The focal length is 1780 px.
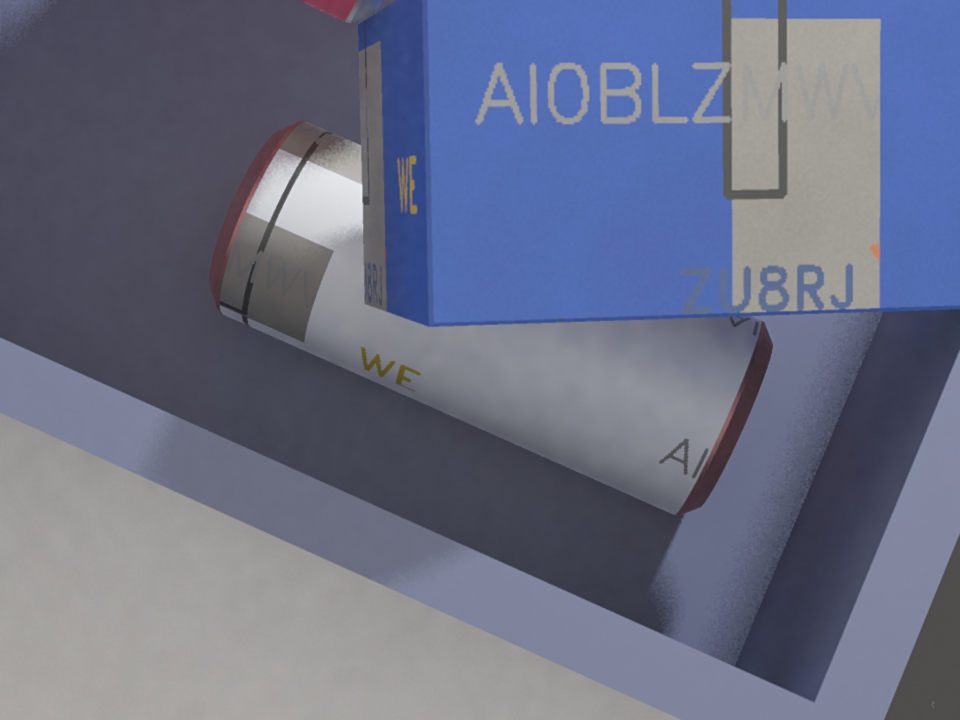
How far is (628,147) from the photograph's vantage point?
33.7 centimetres

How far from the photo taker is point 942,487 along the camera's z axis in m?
0.353

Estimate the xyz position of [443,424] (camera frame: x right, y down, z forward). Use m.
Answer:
(-0.010, 0.017, 0.472)

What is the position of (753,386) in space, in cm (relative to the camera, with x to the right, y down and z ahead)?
(6.5, 0.6, 42.3)

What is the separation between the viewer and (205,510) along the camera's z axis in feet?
1.555

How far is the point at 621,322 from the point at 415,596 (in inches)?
4.06

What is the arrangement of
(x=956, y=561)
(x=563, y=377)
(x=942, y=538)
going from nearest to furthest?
1. (x=942, y=538)
2. (x=563, y=377)
3. (x=956, y=561)

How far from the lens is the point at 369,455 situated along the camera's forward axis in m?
0.471

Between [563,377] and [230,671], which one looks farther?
[230,671]

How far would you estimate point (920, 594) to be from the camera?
350 mm

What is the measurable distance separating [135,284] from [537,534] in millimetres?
126

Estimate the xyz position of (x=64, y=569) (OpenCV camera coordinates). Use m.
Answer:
(-0.110, 0.055, 0.472)

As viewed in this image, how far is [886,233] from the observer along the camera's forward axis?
0.350 meters

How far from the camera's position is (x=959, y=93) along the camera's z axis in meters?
0.351

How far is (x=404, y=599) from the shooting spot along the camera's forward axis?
18.53 inches

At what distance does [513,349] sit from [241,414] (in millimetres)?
88

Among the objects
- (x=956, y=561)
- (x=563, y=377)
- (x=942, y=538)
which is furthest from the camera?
(x=956, y=561)

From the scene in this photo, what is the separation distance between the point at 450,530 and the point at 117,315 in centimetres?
10.6

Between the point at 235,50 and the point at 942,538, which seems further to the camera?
the point at 235,50

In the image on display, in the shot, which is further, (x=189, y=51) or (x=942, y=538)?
(x=189, y=51)

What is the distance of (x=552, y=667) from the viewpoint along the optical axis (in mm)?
468

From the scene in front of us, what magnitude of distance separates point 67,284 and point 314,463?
8.2cm

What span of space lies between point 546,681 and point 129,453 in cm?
15.8
